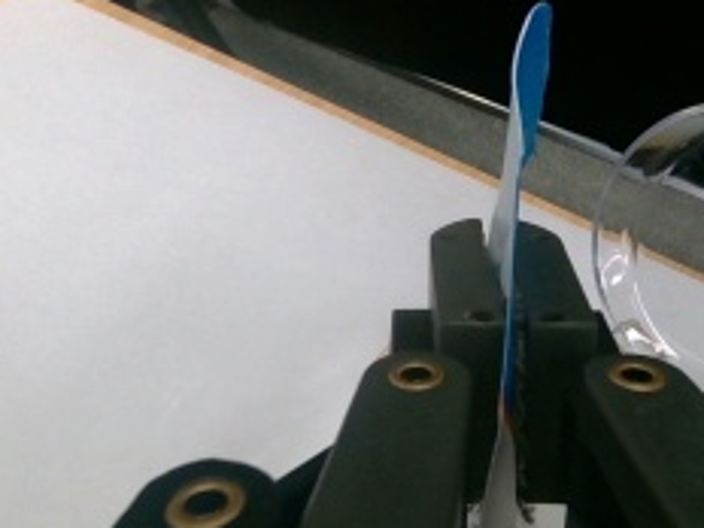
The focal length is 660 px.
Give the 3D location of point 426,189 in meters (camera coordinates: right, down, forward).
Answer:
(0.044, -0.043, 0.381)

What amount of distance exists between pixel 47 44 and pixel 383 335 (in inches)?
10.72

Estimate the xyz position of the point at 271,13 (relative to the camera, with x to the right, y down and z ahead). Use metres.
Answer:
(-0.165, -0.536, 1.470)

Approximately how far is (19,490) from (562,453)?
0.227 meters

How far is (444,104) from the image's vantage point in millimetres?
1478

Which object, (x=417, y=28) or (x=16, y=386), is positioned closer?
(x=16, y=386)

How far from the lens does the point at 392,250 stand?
0.346 metres

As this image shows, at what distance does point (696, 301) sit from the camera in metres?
0.180

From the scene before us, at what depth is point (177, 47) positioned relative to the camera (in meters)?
0.436

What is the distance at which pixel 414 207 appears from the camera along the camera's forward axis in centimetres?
36.9

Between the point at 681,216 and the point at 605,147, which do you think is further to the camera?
the point at 605,147

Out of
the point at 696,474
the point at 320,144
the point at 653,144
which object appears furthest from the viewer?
the point at 320,144

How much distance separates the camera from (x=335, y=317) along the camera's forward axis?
31.4 cm

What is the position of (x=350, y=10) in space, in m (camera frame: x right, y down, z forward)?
(0.002, -0.516, 1.375)

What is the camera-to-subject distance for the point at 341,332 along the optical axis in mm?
309

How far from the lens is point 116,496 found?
0.250 m

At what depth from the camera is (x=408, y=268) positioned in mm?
340

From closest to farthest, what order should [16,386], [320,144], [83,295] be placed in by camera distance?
1. [16,386]
2. [83,295]
3. [320,144]

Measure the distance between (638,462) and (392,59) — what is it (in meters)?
1.421

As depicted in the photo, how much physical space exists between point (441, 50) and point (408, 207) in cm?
106.4

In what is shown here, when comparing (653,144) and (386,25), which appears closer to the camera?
(653,144)

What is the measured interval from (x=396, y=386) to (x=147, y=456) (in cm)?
21.2

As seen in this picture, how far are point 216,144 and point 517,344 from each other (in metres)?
0.318
